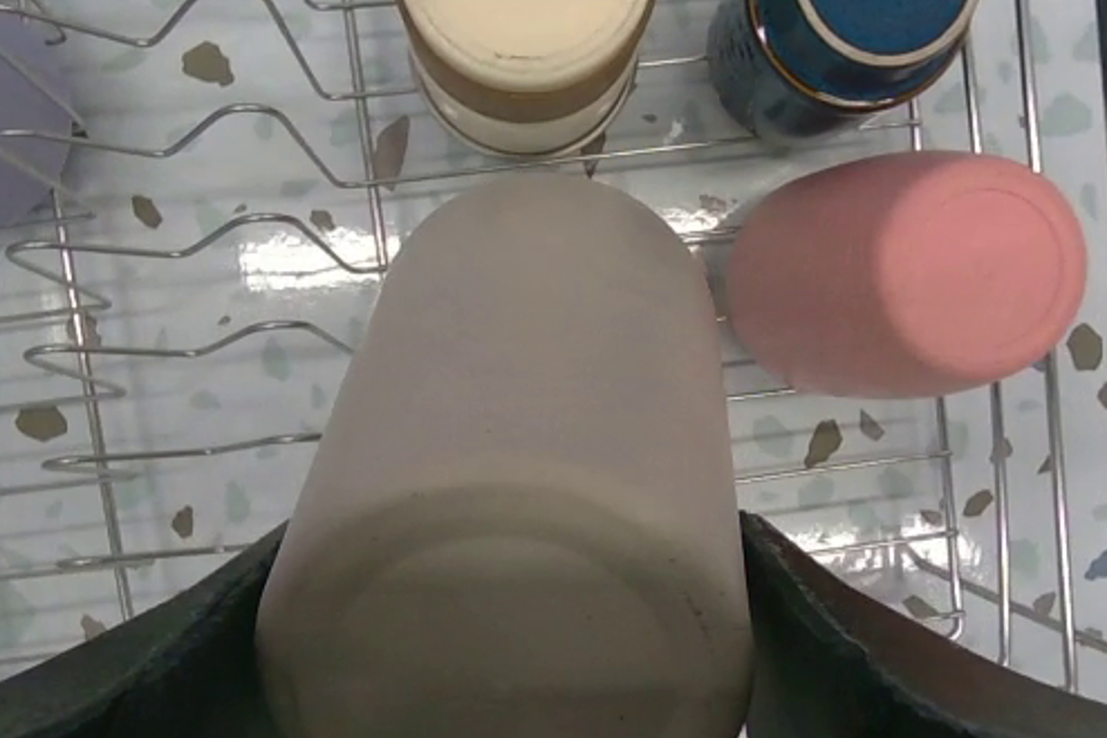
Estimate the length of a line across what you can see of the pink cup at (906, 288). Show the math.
Real span ≈ 6.1 cm
Edge pixels: (906, 153), (906, 395)
Span in the image = 395 - 153 = 242 px
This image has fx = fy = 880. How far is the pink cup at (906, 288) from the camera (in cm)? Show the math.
Distance = focal length · real span / span in the image = 880 · 6.1 / 242 = 22.2 cm
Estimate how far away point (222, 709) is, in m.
0.098
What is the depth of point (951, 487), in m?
0.343
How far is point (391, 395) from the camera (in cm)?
11.3
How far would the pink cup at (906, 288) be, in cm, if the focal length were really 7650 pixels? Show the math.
Distance = focal length · real span / span in the image = 7650 · 6.1 / 242 = 192.8 cm
